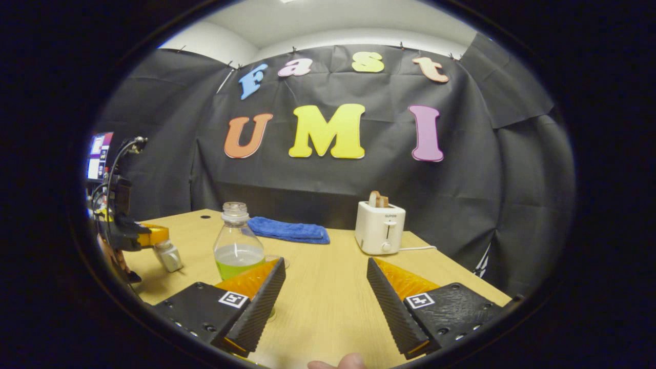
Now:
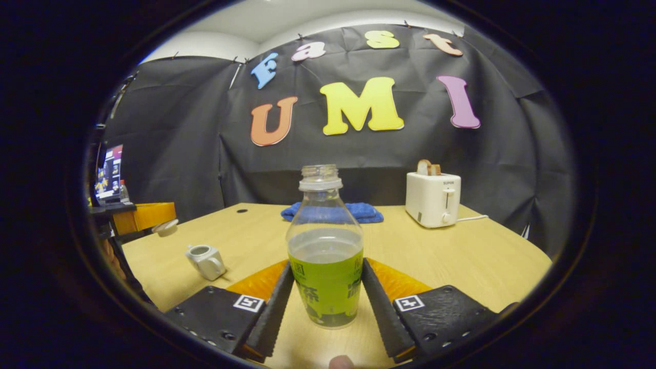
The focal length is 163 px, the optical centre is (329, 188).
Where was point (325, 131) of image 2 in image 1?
[290, 153]
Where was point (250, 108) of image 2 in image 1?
[229, 118]
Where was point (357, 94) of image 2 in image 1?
[327, 119]
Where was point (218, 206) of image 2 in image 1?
[185, 208]
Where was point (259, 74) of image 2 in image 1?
[245, 84]
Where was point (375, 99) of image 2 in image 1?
[342, 126]
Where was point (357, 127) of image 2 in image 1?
[320, 152]
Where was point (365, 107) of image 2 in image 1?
[331, 134]
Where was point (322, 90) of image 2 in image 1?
[295, 111]
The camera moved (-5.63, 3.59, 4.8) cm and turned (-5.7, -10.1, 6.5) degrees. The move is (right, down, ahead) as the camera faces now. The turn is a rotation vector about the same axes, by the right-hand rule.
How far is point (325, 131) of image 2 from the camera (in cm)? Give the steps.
In image 1: (290, 153)
Lens distortion: too large to triangulate
Depth by eye ~ 63.6 cm
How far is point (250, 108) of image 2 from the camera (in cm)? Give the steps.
In image 1: (229, 118)
Lens distortion: too large to triangulate
Depth by eye ~ 78.0 cm
